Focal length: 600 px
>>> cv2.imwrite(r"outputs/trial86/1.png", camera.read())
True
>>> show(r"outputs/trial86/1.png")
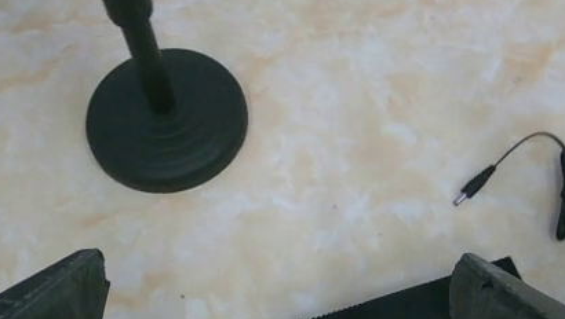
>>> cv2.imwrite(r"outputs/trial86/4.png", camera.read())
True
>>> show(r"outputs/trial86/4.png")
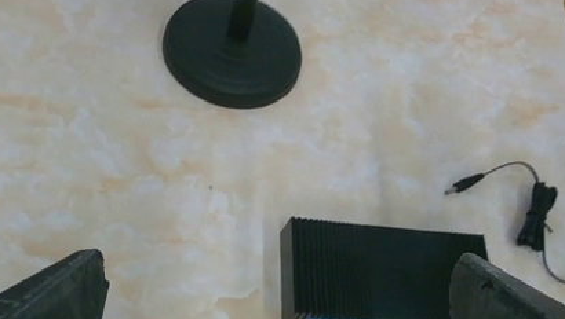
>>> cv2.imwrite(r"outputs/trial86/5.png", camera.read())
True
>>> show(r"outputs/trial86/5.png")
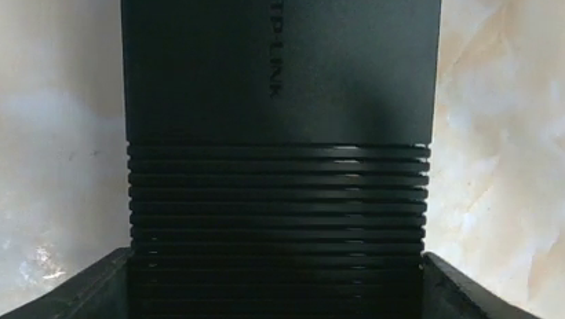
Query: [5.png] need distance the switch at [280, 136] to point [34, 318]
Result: About 6.1 cm apart.
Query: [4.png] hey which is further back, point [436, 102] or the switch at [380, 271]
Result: It would be point [436, 102].
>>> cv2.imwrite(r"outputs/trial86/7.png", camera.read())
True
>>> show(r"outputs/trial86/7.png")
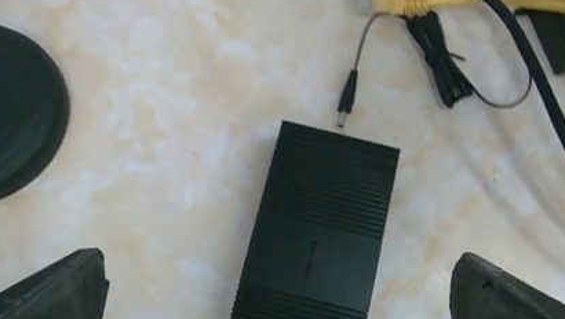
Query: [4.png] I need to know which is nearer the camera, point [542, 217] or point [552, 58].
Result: Going with point [542, 217].
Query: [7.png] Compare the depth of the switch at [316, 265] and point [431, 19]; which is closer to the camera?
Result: The switch at [316, 265] is closer.
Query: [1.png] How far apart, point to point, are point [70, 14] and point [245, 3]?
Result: Straight line: 13.6 cm.
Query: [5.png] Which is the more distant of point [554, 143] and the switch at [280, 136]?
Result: It's point [554, 143].
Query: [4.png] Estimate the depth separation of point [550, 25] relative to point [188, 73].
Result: 16.3 cm behind.
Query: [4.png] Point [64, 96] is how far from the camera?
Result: Somewhere near 42.1 cm.
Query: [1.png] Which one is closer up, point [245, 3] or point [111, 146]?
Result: Point [111, 146], I think.
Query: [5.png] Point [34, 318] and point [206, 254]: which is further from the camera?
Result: Looks like point [206, 254].
